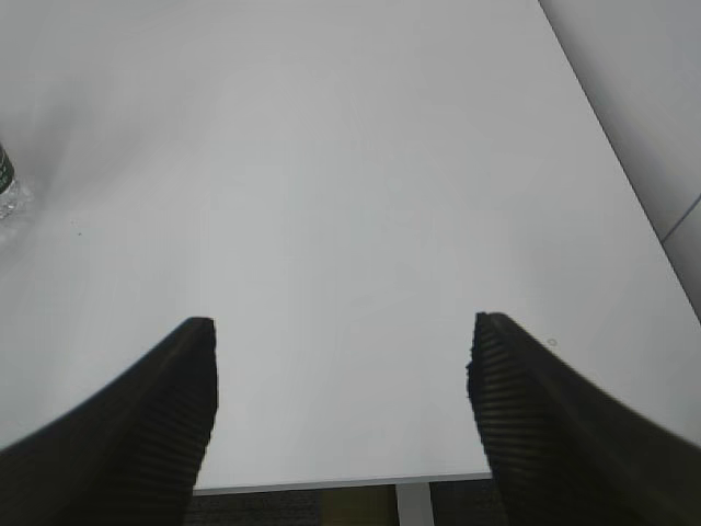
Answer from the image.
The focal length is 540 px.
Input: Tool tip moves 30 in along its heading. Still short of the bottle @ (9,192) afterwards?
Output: No.
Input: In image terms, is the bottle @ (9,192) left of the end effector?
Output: Yes.
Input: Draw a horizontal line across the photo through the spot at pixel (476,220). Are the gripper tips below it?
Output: Yes.
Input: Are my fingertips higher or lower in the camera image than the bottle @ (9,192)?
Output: Lower.
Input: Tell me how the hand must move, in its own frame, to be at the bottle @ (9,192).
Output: Left: 10.4 in, down: 2.7 in, forward: 12.4 in.
